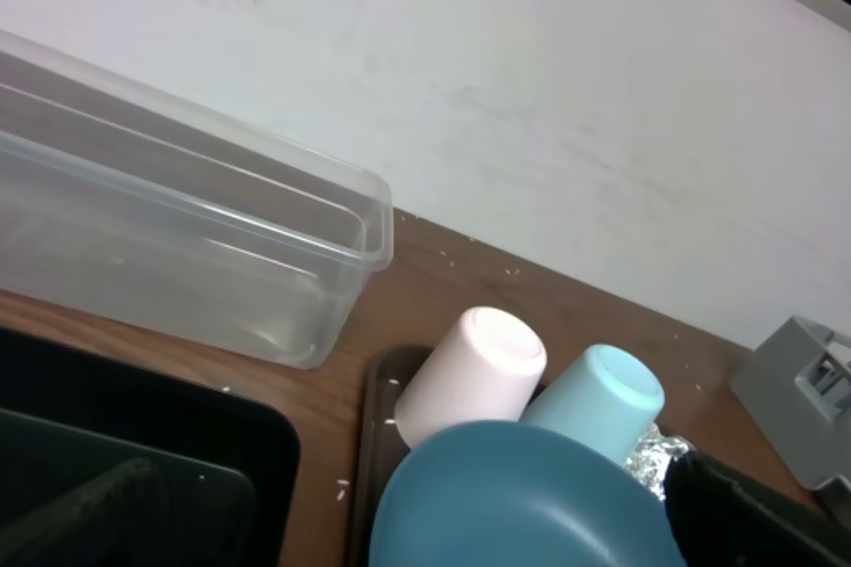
Would panning the wrist camera slightly right bring the blue cup nearer the image centre? yes
Would a small leftward shift of the gripper, as seen by the wrist camera, take it toward or away from the blue cup? away from
